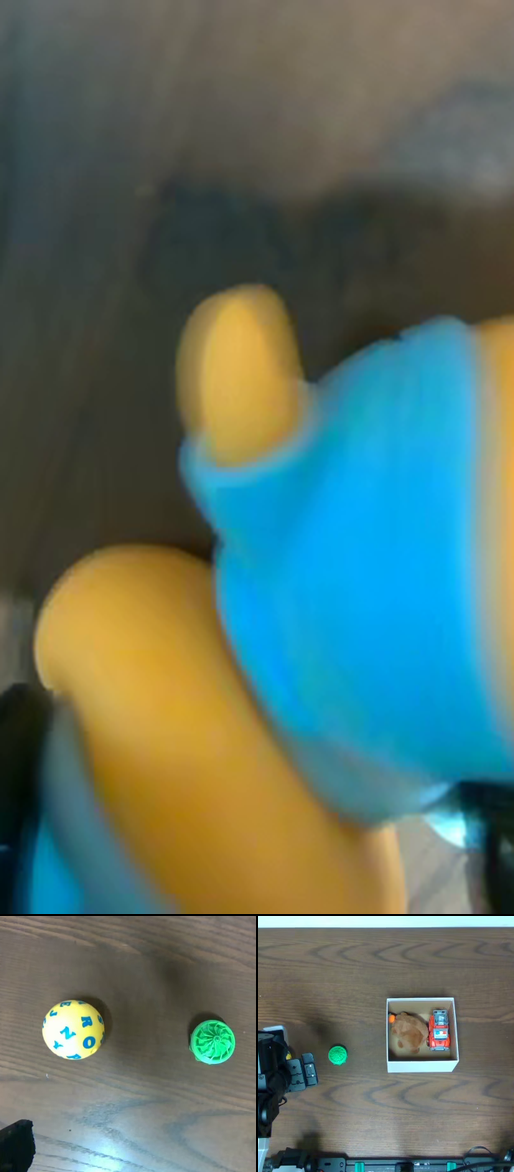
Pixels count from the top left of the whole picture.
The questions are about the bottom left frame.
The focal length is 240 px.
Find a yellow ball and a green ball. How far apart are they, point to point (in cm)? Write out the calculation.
Yellow ball: pixel (73, 1028), depth ~ 23.6 cm
Green ball: pixel (212, 1042), depth ~ 27.2 cm
Difference across the image ~ 14.9 cm
Depth difference = 27.2 - 23.6 = 3.6 cm
Distance = sqrt(difference across the image**2 + depth difference**2) = sqrt(14.9**2 + 3.6**2) = 15.3 cm
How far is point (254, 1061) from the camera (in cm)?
30.2
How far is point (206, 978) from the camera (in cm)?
31.4
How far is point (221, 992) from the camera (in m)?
0.31
